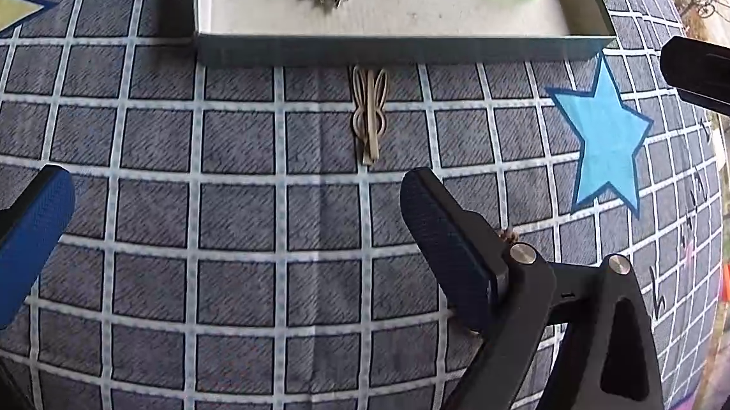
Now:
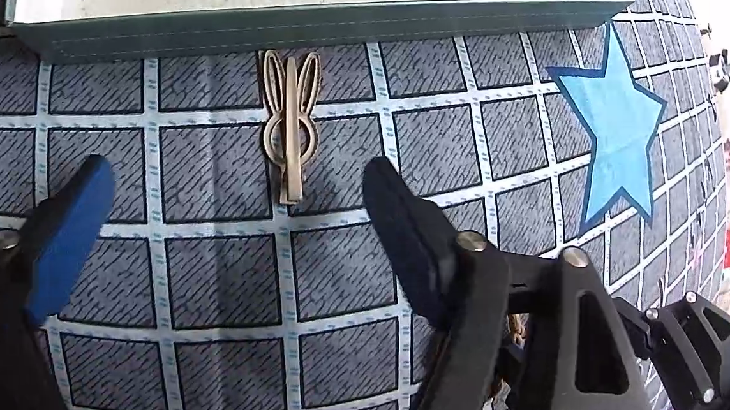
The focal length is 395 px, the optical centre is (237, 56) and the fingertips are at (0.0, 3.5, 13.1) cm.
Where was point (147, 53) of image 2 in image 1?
[277, 63]
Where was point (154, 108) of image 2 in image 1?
[281, 99]
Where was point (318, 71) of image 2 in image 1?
[387, 80]
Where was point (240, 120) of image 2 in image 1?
[337, 109]
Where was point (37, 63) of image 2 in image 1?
[194, 65]
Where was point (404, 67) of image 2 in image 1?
[442, 81]
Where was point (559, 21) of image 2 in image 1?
[555, 54]
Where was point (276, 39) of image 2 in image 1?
[360, 58]
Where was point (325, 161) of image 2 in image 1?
[391, 138]
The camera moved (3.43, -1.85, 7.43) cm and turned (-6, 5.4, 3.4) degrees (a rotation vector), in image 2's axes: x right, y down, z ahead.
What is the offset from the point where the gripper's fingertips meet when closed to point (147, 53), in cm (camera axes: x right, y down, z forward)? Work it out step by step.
Match in image 1: (277, 63)
Lens distortion: small
Corrected for the turn = (277, 63) rotated by (6, -5.4, -3.4) degrees = (239, 20)
Disparity in x = 239 - 147 = 92 px
Pixels from centre = 239 - 237 = 2 px
Depth = (focal length × move right - pixels from centre × move ahead) / disparity = (395 × 3.43 - 2 × 7.43) / 92 = (1354.85 - 14.86) / 92 = 1339.99 / 92 = 14.6 cm
Right of the camera = (x - centre x) × depth / focal length = (147 - 237) × 14.6 / 395 = -3.3 cm
Down from the camera = (y - centre y) × depth / focal length = (53 - 56) × 14.6 / 395 = -0.1 cm
From the fingertips = (right, down, depth) - fingertips = (-3.3, -0.1, 14.6) - (0.0, 3.5, 13.1) = (-3.3, -3.6, 1.5) cm
If I closed now, would that point be between the fingertips? no
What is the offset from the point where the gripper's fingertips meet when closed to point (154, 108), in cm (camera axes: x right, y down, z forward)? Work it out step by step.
Match in image 1: (281, 99)
Lens distortion: small
Corrected for the turn = (281, 99) rotated by (6, -5.4, -3.4) degrees = (245, 56)
Disparity in x = 245 - 154 = 91 px
Pixels from centre = 245 - 237 = 8 px
Depth = (focal length × move right - pixels from centre × move ahead) / disparity = (395 × 3.43 - 8 × 7.43) / 91 = (1354.85 - 59.44) / 91 = 1295.41 / 91 = 14.2 cm
Right of the camera = (x - centre x) × depth / focal length = (154 - 237) × 14.2 / 395 = -3.0 cm
Down from the camera = (y - centre y) × depth / focal length = (108 - 56) × 14.2 / 395 = 1.9 cm
From the fingertips = (right, down, depth) - fingertips = (-3.0, 1.9, 14.2) - (0.0, 3.5, 13.1) = (-3.0, -1.6, 1.1) cm
If I closed now, would that point be between the fingertips? no
